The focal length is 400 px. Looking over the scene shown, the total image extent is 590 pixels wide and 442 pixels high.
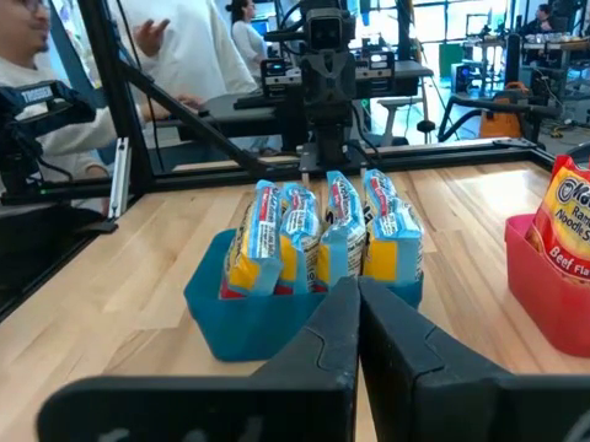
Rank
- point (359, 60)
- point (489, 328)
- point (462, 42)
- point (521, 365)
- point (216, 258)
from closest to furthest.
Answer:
point (521, 365), point (489, 328), point (216, 258), point (359, 60), point (462, 42)

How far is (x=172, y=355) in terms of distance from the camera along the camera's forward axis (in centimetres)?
34.2

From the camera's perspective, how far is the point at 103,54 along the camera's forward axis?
675 mm

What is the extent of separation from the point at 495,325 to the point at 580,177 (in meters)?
0.144

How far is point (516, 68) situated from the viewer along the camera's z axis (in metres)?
3.577

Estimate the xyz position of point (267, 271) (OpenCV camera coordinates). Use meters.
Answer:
(-0.019, 0.036, 0.287)

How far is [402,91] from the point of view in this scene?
1003 mm

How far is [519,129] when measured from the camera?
3.044 m

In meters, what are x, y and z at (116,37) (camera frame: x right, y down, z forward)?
(-0.290, -0.300, 0.673)

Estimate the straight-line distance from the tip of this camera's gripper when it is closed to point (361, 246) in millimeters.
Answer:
183

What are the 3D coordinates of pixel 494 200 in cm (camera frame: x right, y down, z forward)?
(29.1, -3.0, 56.2)

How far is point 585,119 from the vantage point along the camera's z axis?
366.8 cm

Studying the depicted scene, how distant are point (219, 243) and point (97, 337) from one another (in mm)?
136

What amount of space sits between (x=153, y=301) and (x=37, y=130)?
57.1 centimetres

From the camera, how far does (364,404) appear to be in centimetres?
27.5

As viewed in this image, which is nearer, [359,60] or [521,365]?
[521,365]

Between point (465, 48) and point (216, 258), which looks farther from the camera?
point (465, 48)

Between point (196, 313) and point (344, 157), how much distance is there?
491mm

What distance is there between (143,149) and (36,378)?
0.492 m

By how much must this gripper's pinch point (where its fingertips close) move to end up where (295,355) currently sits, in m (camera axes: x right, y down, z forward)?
(-0.018, 0.003, -0.044)

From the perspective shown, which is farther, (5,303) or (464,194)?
(464,194)

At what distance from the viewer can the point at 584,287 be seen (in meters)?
0.258

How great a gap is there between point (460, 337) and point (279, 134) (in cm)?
89.0

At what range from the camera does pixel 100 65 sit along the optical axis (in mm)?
683

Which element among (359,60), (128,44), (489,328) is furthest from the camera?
(128,44)

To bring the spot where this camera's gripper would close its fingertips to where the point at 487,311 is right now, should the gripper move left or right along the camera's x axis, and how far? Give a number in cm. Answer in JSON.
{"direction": "right", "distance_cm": 15.4}

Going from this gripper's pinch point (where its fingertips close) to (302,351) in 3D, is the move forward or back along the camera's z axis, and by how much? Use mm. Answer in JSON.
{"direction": "back", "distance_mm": 43}
